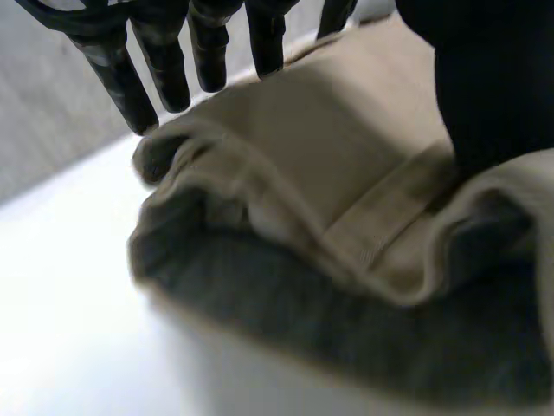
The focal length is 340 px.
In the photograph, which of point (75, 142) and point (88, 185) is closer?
point (88, 185)

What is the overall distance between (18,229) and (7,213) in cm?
8.3

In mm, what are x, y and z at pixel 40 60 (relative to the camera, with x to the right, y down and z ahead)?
(-346, -219, 490)

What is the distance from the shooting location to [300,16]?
78.0cm

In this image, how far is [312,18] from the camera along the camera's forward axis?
2.633ft

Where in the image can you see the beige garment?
[321,165]

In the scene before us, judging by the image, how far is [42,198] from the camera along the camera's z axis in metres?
0.445

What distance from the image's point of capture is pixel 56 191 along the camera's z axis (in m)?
0.448

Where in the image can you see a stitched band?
[380,221]

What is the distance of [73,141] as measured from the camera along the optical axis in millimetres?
537

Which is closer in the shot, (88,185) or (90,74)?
(88,185)

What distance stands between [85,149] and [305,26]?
563 millimetres

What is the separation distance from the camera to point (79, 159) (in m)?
0.546

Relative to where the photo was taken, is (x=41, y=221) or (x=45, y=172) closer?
(x=41, y=221)

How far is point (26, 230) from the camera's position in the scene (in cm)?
38.0

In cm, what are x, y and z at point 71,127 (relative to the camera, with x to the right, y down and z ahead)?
(-32.5, -13.1, 53.1)

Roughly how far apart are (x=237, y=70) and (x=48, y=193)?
43.0cm

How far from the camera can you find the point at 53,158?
0.524 metres

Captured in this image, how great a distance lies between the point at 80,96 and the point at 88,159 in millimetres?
97
